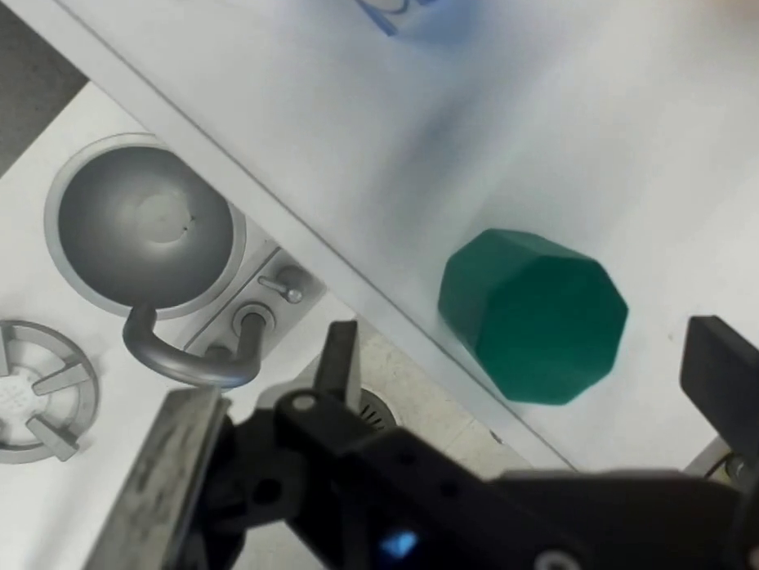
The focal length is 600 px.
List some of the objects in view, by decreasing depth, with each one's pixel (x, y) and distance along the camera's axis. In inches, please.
gray metal sink: [129, 224], 21.1 in
gray faucet: [140, 339], 15.6 in
green octagonal block: [545, 320], 5.6 in

